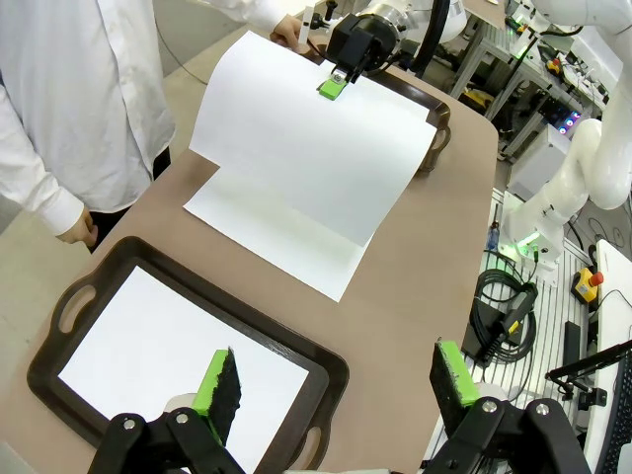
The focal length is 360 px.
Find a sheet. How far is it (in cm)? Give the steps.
Pixel: (251, 214)
Edges: (200, 190), (353, 273)
Apparent size = √((353 - 200)² + (273 - 190)²) = 174 px
Physical size ≈ 29.3 cm
Depth = focal length · physical size / apparent size = 360 · 29.3 / 174 = 60.6 cm
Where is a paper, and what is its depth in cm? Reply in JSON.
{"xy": [341, 158], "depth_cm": 45.0}
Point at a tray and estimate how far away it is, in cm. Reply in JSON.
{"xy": [317, 400], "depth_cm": 46.6}
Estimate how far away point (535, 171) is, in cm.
188.8
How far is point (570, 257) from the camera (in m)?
0.941
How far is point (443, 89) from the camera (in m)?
2.490
